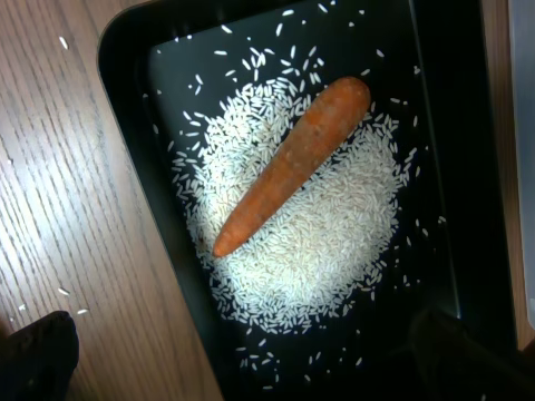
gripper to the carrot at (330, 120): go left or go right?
right
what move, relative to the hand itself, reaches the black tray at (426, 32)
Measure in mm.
107 mm right / 68 mm up / 160 mm forward
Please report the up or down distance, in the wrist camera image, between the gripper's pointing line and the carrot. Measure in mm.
25 mm up
